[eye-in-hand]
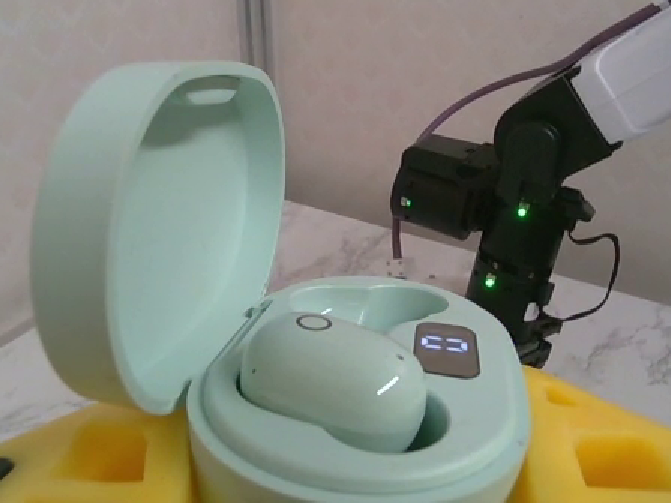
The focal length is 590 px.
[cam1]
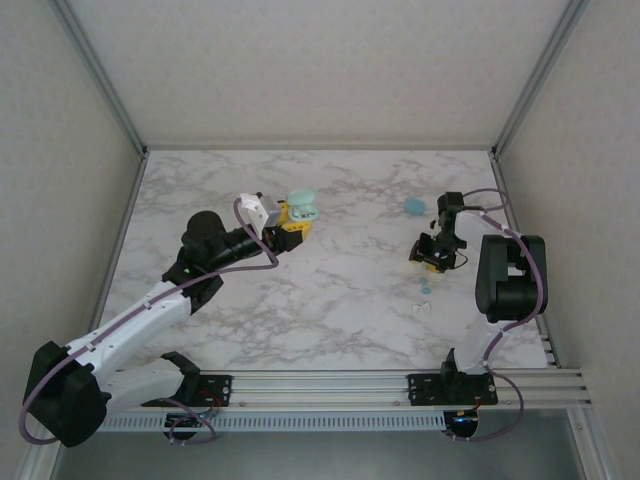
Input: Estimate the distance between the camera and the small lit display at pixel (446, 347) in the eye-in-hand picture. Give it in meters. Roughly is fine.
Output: 0.09
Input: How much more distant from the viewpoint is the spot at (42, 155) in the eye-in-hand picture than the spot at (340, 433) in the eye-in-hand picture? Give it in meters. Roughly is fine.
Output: 0.54
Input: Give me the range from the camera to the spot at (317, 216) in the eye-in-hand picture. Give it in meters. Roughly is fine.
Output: 0.82
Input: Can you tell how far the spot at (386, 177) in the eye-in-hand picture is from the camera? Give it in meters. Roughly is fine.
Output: 0.84
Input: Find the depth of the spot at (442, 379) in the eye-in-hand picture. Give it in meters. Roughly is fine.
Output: 0.08
